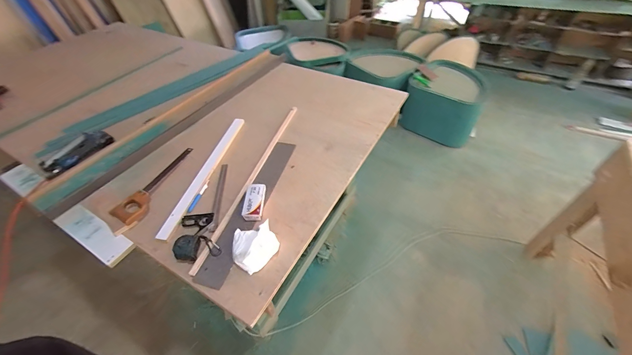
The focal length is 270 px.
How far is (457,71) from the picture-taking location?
2.11 m

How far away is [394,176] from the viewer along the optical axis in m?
1.94

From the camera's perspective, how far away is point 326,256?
5.291ft

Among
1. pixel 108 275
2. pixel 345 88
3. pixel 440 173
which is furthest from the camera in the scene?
pixel 440 173

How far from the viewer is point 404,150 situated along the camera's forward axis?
82.49 inches

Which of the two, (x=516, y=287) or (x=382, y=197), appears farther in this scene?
(x=382, y=197)

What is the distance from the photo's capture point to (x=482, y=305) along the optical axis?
1.40 metres

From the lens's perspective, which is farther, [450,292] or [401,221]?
[401,221]

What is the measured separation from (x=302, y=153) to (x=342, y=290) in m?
0.86

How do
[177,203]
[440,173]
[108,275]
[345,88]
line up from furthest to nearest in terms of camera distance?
[440,173] → [108,275] → [345,88] → [177,203]

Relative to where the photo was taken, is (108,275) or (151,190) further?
(108,275)

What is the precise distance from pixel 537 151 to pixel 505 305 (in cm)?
145.3

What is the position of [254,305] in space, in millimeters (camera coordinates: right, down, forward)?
(-157, 325, 694)

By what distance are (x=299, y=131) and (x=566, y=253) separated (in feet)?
5.41

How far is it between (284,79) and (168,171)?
730 millimetres

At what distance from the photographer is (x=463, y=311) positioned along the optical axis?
138.8 cm

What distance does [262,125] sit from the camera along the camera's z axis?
1183 mm

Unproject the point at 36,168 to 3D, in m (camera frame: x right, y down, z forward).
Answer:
(-1.101, -0.034, 1.074)

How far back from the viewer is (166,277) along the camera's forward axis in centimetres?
156.7

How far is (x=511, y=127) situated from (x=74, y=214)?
9.640 ft

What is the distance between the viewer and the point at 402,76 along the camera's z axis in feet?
7.29

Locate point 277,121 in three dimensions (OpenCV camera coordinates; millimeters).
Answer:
(-172, -249, 1203)

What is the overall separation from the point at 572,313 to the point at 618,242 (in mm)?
583
